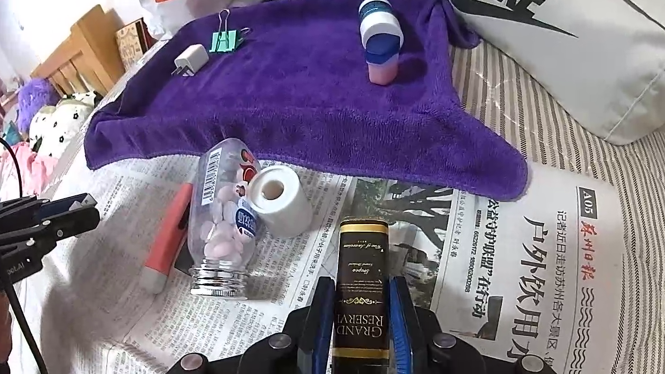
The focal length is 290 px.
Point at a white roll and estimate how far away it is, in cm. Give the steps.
Pixel: (275, 194)
Opposite edges: (262, 169), (297, 234)
Span in the image = √((297 - 262)² + (234 - 169)²) = 74 px
Physical span ≈ 3.9 cm
Distance = focal length × physical span / span in the image = 290 × 3.9 / 74 = 15.3 cm
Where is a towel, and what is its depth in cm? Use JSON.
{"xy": [297, 93], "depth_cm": 21.1}
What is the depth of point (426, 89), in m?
0.181
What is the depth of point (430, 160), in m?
0.153
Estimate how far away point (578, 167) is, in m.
0.165
